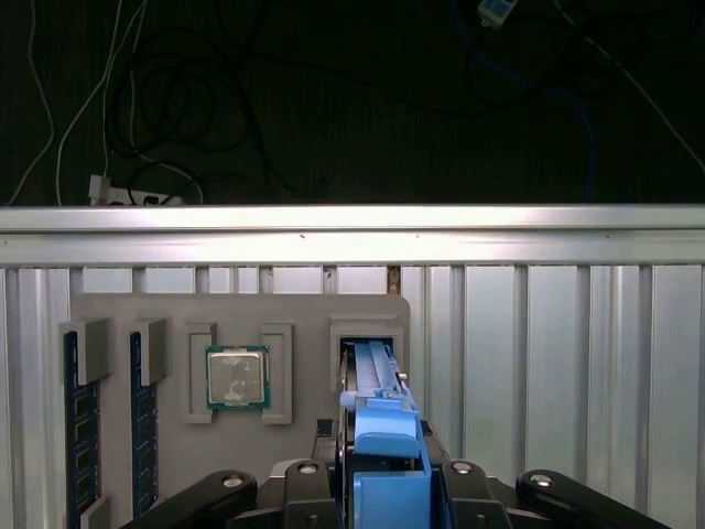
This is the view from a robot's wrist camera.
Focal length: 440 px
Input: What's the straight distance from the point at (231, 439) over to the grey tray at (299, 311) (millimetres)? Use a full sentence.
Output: As the crow flies, the point at (231, 439) to the grey tray at (299, 311) is 89 mm.
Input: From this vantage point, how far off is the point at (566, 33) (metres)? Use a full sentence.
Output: The point at (566, 33) has a depth from the camera of 1.090 m.
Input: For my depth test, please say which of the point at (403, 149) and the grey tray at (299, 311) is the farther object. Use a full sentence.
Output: When the point at (403, 149) and the grey tray at (299, 311) are compared by camera distance, the farther is the point at (403, 149).
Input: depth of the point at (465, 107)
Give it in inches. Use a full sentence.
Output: The distance from the camera to the point at (465, 107) is 43.2 in.
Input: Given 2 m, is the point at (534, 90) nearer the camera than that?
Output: yes
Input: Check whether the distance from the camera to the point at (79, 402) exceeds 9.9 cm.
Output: yes
